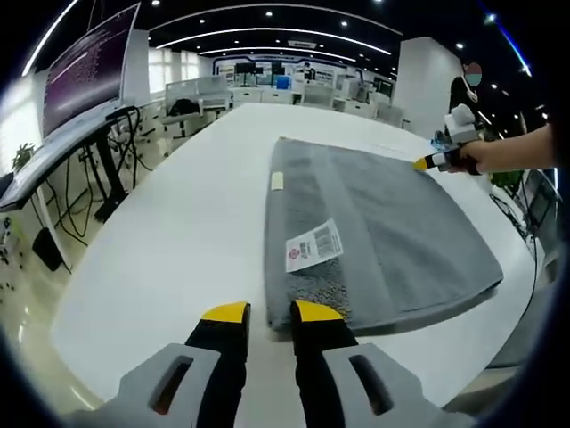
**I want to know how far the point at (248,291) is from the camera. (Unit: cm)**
Approx. 13.3 centimeters.

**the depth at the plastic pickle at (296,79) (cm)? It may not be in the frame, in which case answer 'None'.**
None

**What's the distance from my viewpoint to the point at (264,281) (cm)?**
Approx. 14.1 centimeters.

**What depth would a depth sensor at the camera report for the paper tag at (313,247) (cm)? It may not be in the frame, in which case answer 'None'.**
Approx. 14.6 centimeters.

